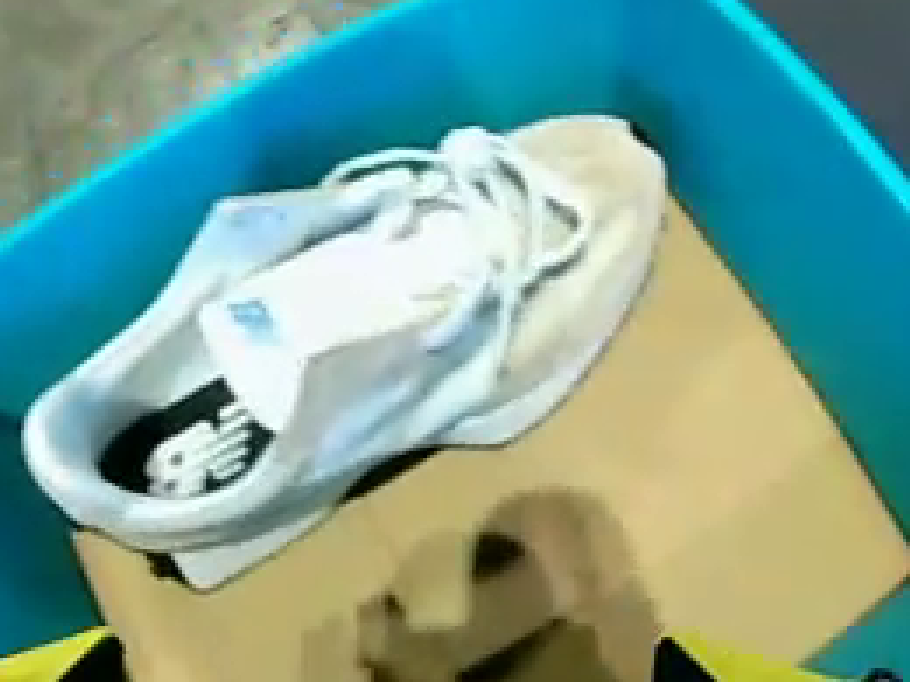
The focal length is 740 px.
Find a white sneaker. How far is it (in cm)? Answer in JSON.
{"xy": [379, 313], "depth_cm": 26.0}
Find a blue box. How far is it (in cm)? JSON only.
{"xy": [589, 22], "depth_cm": 29.0}
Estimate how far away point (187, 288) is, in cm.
27.2
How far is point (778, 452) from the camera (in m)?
0.306
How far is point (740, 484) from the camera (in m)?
0.306
